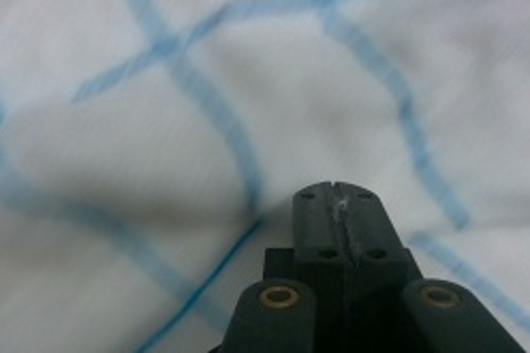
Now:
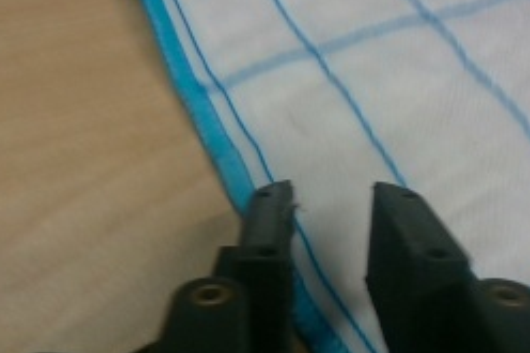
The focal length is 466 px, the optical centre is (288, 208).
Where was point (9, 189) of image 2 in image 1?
out of view
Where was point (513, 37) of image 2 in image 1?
[302, 67]
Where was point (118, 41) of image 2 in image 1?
out of view
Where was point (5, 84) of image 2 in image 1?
out of view
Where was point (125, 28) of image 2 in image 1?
out of view
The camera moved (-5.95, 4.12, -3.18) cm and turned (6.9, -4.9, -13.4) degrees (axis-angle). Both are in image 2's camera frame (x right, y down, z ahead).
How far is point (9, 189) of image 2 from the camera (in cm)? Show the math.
Same point in image 1: out of view, so can't triangulate
Depth ≈ 12.0 cm
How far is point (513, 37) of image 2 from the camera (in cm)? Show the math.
Same point in image 1: (302, 67)
Lens distortion: small
Corrected for the turn = (302, 67) rotated by (-6.9, 4.9, 13.4) degrees = (366, 136)
Disparity in x = 366 − 513 = -147 px
Pixels from centre = 366 − 288 = 78 px
Depth = (focal length × move right − pixels from centre × move ahead) ÷ disparity = (466 × (-5.95) − 78 × (-3.18)) ÷ (-147) = (-2772.7 − (-248.04)) ÷ (-147) = -2524.66 ÷ (-147) = 17.2 cm
